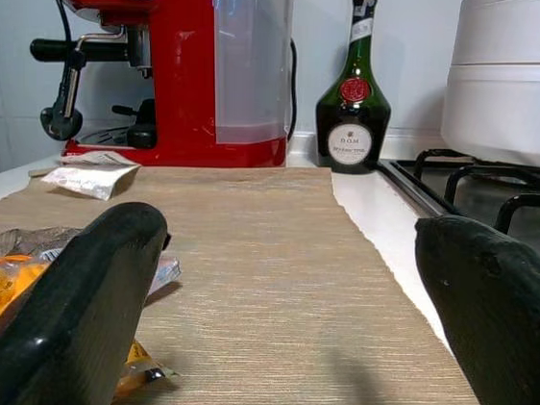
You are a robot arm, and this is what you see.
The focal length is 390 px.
Which has the larger distance to the camera, the spot at (129, 396) or the spot at (31, 247)? The spot at (31, 247).
The spot at (225, 259) — depth? Spell it out. Twenty-five centimetres.
Give the depth of the spot at (502, 158) relative to the camera. Spell it out. Thirty-nine centimetres.
